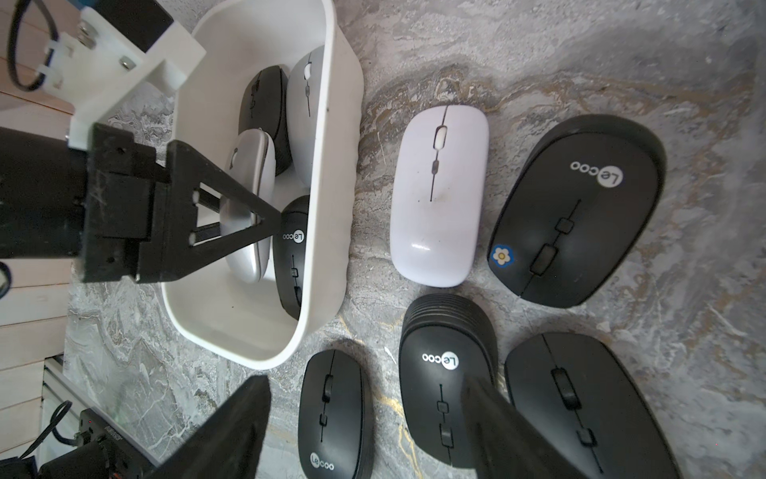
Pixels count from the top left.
Q1. In pixel coordinates, is x of the grey mouse at column 304, row 82 minus x of the mice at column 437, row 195 positive or negative?
A1. Negative

Q2. A bar sliding in from the left side of the image would reach which one last, the white mouse at column 251, row 160 or the mice?
A2. The mice

Q3. If a laser pointer held at the white mouse at column 251, row 160 put its dot on the black mouse at column 583, row 198, in which direction across the image was it shining, left or right?
A3. Right

Q4. Drawing a vertical divider line midway between the black mouse at column 583, row 198 and the grey mouse at column 304, row 82, which side of it is the black mouse at column 583, row 198 on, right or left?
A4. Right

Q5. Which has less clearance from the photo's bottom edge, the grey mouse at column 304, row 82 or the white mouse at column 251, row 160?
A5. The white mouse

